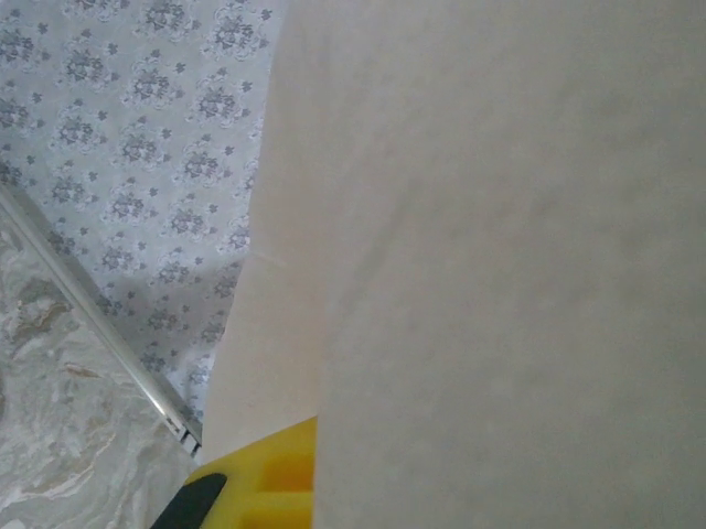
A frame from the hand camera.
Question: Could you estimate how far the spot at (196,184) is from the camera?
A: 119.8 centimeters B: 60.2 centimeters
Answer: B

Question: Find out if the spot at (148,201) is farther than 27 centimeters from the camera
A: Yes B: No
Answer: A

Question: What depth would a depth sensor at the camera report for the spot at (56,30)?
A: 28.3 centimeters B: 53.6 centimeters C: 14.9 centimeters D: 7.8 centimeters
Answer: B

Question: How far off is the spot at (161,407) from whoever took this picture?
A: 65.7 centimeters B: 143.3 centimeters
Answer: A

Question: Let me know the depth of the spot at (11,363).
A: 47.6 centimeters B: 87.1 centimeters
Answer: A

Question: Can you tell how far the spot at (55,454) is from the camera?
A: 79.4 centimeters B: 29.0 centimeters C: 48.0 centimeters D: 131.3 centimeters
Answer: C

